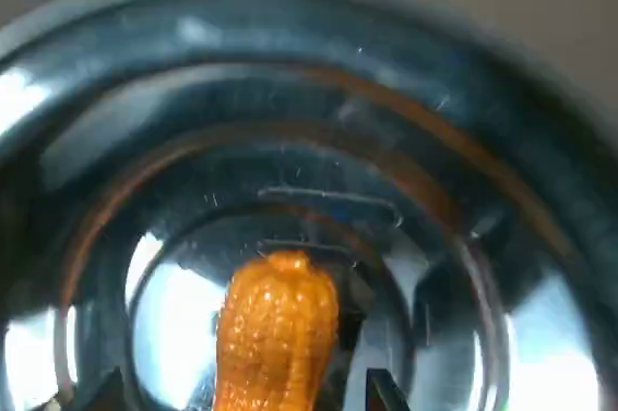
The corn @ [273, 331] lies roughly 1.9 cm from the fingertips.
